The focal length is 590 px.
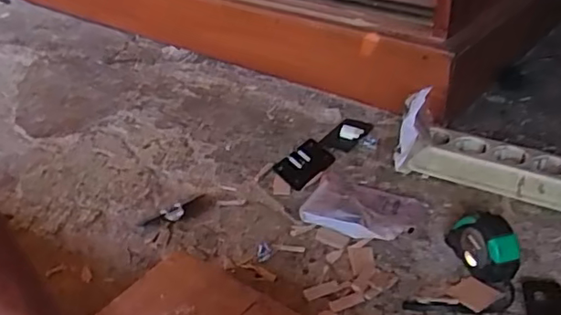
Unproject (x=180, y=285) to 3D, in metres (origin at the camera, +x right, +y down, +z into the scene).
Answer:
(-0.089, 0.114, 0.515)

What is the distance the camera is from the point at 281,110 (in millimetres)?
899

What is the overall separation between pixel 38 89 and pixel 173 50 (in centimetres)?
25.6

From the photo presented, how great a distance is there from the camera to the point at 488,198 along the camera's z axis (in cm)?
70.5

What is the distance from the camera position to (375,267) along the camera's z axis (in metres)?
0.615

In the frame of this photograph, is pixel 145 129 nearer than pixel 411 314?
No

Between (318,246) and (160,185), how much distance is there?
0.243 metres

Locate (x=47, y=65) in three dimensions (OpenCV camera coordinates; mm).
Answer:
(-434, -172, 1076)

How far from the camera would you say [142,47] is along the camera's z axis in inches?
45.50

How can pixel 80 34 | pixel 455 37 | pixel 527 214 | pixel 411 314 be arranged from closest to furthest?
pixel 411 314
pixel 527 214
pixel 455 37
pixel 80 34

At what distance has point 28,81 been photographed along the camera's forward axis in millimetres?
1032

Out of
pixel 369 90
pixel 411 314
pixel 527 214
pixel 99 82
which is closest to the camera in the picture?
pixel 411 314

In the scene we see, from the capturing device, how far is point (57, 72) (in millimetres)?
1057

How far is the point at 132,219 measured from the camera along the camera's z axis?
2.325ft

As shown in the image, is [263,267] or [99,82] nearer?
[263,267]

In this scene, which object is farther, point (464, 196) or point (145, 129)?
point (145, 129)

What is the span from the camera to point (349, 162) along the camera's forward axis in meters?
0.767

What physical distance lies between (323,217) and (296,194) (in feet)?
0.246

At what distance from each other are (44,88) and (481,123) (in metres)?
0.715

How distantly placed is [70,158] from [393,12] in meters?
0.506

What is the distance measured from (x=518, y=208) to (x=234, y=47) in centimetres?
56.0

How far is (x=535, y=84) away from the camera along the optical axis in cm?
93.0

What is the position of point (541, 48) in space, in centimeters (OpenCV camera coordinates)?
(45.7, -19.1, 106.8)
